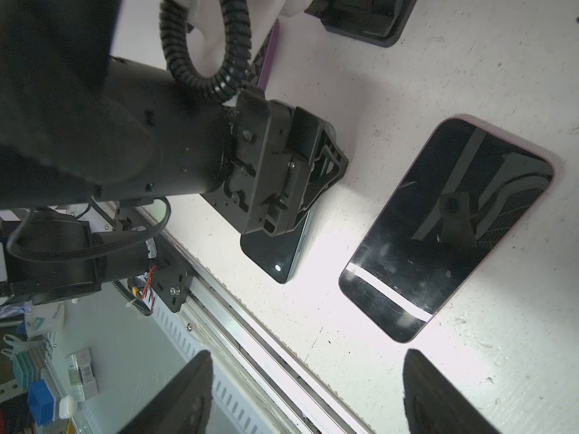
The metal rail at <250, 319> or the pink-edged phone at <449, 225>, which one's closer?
pink-edged phone
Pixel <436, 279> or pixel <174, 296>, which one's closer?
pixel <436, 279>
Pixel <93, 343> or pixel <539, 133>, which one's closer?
pixel <539, 133>
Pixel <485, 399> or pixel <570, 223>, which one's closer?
pixel <570, 223>
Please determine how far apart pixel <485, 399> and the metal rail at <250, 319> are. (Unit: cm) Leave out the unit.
21.2
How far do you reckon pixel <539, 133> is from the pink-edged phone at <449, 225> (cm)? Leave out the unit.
6.8
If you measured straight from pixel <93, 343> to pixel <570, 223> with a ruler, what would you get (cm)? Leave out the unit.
71.6
